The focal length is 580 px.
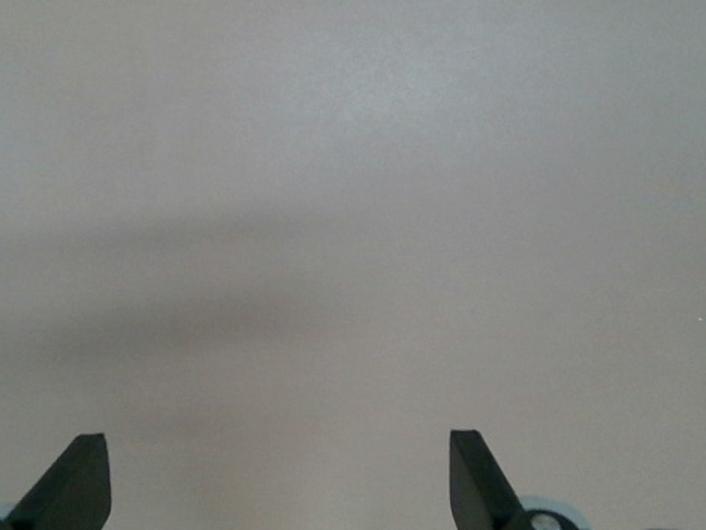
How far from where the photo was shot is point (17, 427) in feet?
2.046

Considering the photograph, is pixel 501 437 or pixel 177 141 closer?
pixel 177 141

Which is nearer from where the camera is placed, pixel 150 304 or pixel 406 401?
pixel 150 304

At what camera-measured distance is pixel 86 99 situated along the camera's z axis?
55.5 centimetres

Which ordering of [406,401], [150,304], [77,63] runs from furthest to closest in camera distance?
[406,401] → [150,304] → [77,63]

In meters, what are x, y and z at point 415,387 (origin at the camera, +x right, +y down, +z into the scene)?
(0.067, 0.132, 0.646)

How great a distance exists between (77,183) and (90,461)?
1.657 ft

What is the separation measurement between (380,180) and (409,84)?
3.93 inches

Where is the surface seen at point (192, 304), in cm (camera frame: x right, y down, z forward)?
(-17.1, 4.2, 60.9)

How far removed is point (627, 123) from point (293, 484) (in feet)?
1.728

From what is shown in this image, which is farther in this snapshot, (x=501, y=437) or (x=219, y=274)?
(x=501, y=437)

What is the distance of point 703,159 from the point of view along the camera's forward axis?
2.011ft

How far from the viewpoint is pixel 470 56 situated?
0.573 meters

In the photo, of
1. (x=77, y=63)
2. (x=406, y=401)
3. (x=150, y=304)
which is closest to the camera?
(x=77, y=63)

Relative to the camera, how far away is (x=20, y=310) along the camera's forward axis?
59.7 centimetres

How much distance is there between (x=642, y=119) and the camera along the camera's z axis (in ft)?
1.966

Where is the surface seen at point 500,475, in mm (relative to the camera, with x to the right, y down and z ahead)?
(32, 45, 130)

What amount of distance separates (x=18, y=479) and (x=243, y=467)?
0.252m

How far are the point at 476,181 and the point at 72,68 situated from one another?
1.390 ft

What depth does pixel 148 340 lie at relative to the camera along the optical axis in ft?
2.012

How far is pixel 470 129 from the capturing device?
58.9 cm

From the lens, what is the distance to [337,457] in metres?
0.658

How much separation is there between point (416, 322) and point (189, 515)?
339mm
